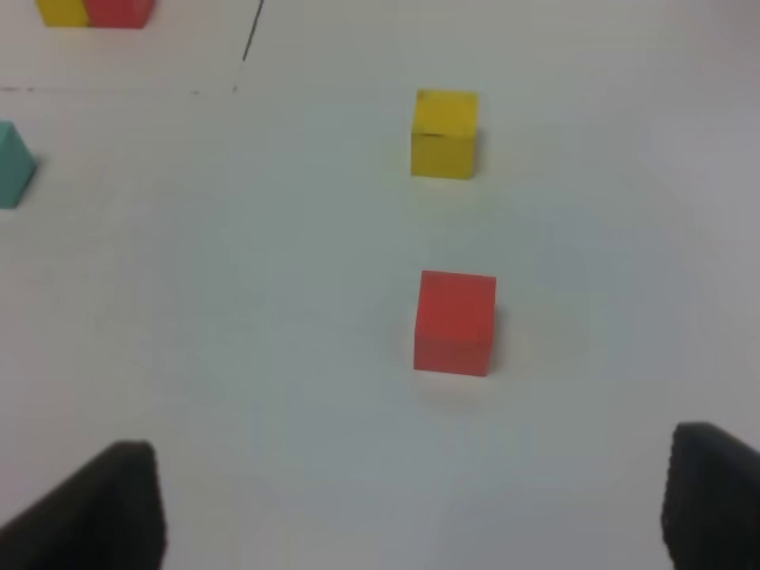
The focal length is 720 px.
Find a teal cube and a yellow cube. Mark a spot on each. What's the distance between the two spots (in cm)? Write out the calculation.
Teal cube: pixel (17, 160), depth ≈ 47.6 cm
Yellow cube: pixel (444, 131), depth ≈ 45.1 cm
Offset across the image ≈ 27.7 cm
Depth offset = 47.6 - 45.1 = 2.5 cm
Total distance = √(offset across the image² + depth offset²) = √(27.7² + 2.5²) = 27.8 cm
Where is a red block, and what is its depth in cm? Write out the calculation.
Position in the image: (457, 303)
Edge pixels: (450, 372), (460, 275)
Span in pixels = √((460 - 450)² + (372 - 275)²) = 98 px
Physical span ≈ 5.3 cm
Distance = focal length × physical span / span in pixels = 720 × 5.3 / 98 = 38.9 cm
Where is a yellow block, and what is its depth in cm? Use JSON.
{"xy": [69, 18], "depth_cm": 58.6}
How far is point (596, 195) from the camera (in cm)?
47.2
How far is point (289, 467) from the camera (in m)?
0.367
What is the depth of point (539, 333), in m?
0.411
